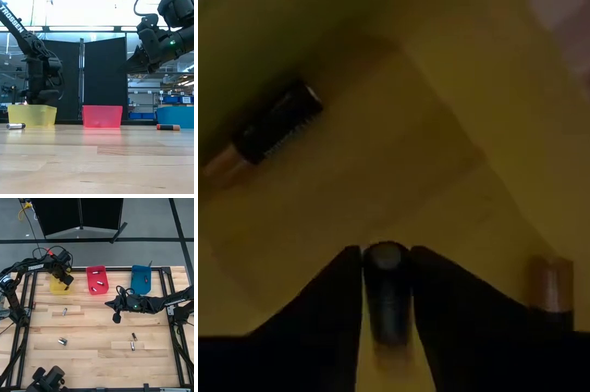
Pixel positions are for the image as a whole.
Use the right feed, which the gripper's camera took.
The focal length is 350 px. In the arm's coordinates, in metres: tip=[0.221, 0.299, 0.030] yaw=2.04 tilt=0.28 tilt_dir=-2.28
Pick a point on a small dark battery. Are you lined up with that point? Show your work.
Small dark battery: at (386, 287)
Going straight down, the gripper lands at: (387, 260)
Offset right in the image ≈ 0.000 m
Offset up in the image ≈ -0.006 m
Image right, in the arm's axes = (cos(yaw), sin(yaw)) = (cos(2.04), sin(2.04)) = (-0.452, 0.892)
Image up, in the arm's axes = (-sin(yaw), cos(yaw)) = (-0.892, -0.452)
Move = offset right × image right + offset up × image up = 0.000 × (-0.452, 0.892) + (-0.006) × (-0.892, -0.452) = (0.005, 0.003) m
Goal = tip + move = (0.221, 0.299) + (0.005, 0.003) = (0.226, 0.302) m
Length of the move = √(0.005² + 0.003²) = 0.006 m
Lined up (within 0.02 m)? 0.006 < 0.02, so yes
